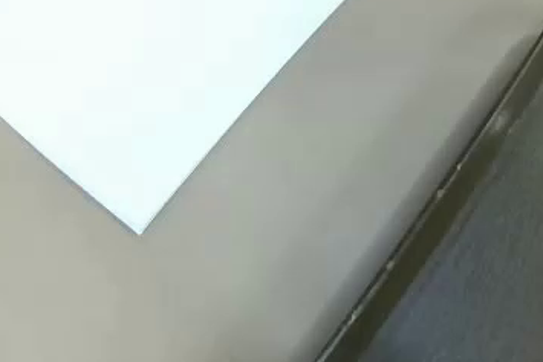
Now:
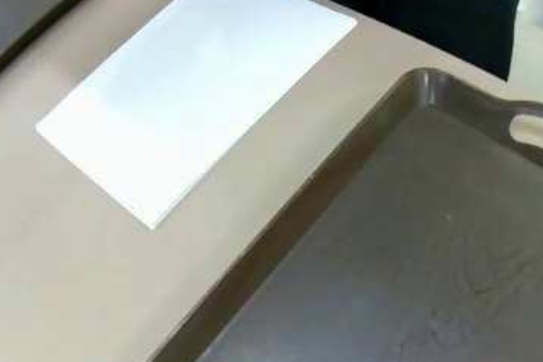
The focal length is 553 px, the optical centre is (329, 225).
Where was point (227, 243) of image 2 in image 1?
[285, 266]
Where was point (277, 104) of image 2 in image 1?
[348, 1]
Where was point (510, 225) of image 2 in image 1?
out of view
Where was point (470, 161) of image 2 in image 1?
out of view
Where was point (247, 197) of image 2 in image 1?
[313, 177]
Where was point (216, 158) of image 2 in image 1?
[245, 92]
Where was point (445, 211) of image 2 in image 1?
out of view
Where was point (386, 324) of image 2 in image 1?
out of view
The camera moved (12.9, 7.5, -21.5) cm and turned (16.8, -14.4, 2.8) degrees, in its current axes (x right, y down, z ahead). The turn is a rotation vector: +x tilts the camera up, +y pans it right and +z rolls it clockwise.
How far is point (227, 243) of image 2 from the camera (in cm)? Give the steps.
Match in image 1: (285, 266)
Lens distortion: small
With the camera's turn undone = (285, 266) rotated by (-16.8, 14.4, -2.8) degrees = (434, 439)
Disparity in x = 434 − 227 = 207 px
Pixels from centre = 434 − 329 = 105 px
Depth = (focal length × move right − pixels from centre × move ahead) / disparity = (553 × 12.9 − 105 × (-21.5)) / 207 = (7133.7 − (-2257.5)) / 207 = 9391.2 / 207 = 45.4 cm
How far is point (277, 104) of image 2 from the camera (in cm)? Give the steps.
Match in image 1: (348, 1)
Lens distortion: too large to triangulate
Estimated depth ≈ 50.9 cm
